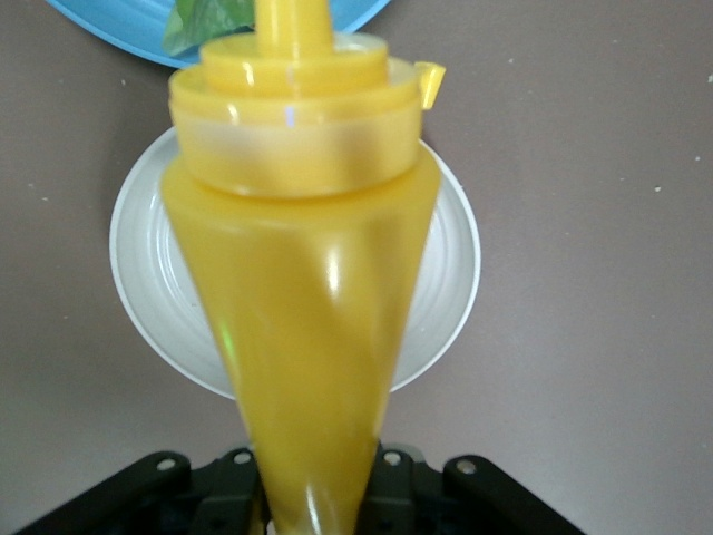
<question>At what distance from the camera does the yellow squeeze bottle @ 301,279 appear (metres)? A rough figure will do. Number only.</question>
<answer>0.17</answer>
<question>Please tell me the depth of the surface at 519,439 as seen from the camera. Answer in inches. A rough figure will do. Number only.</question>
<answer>14</answer>
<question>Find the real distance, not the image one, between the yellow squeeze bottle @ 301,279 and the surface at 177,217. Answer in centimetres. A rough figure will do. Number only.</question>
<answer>6</answer>
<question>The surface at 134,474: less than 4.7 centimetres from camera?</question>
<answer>no</answer>
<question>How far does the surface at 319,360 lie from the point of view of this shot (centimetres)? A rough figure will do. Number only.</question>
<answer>13</answer>
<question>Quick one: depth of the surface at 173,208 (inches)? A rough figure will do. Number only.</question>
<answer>7</answer>
